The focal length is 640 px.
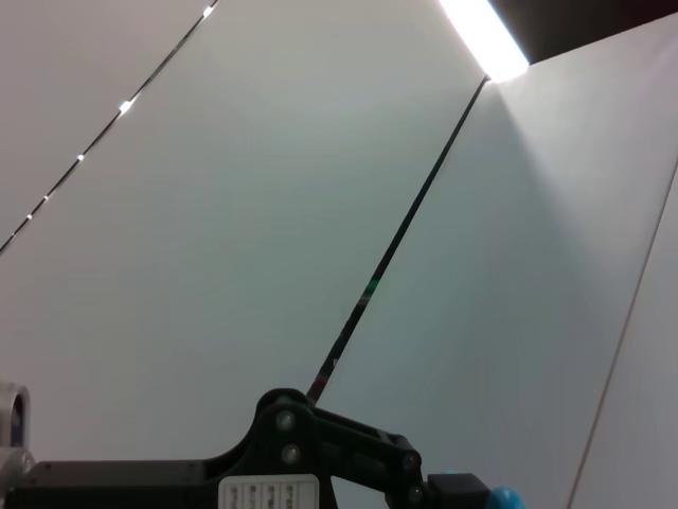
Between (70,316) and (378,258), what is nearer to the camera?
(70,316)

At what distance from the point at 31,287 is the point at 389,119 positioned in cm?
52.0

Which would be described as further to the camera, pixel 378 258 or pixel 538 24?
pixel 538 24

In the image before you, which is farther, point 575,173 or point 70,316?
point 575,173

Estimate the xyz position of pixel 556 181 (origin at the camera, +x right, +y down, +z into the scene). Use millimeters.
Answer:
(252, -88, 772)

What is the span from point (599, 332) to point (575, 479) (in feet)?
0.464

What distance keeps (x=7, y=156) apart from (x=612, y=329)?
602mm

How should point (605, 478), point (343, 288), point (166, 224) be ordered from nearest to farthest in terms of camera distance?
1. point (605, 478)
2. point (166, 224)
3. point (343, 288)

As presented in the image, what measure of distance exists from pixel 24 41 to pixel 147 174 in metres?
0.174

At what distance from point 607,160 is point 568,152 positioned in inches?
2.69

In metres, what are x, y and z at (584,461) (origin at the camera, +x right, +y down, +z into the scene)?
(0.200, 0.174, 0.545)

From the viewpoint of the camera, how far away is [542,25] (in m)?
2.273

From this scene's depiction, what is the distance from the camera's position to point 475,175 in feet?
2.969

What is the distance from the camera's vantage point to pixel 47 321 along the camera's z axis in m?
0.650

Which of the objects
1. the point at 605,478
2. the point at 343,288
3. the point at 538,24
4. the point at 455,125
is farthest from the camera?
the point at 538,24

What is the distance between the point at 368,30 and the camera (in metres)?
0.907

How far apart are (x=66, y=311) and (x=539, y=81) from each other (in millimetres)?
686

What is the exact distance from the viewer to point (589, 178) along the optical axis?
2.408 feet

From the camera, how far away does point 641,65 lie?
0.766 metres

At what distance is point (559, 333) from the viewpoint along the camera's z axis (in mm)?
644

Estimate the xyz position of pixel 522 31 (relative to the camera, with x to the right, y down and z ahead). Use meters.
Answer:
(0.612, -0.776, 2.241)

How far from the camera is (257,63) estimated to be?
80.7cm

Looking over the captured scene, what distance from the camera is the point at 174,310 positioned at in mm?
727
